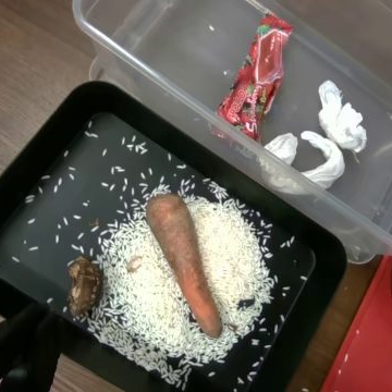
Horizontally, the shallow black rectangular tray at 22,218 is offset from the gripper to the left.
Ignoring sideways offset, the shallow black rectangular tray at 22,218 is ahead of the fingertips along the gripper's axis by 19 cm.
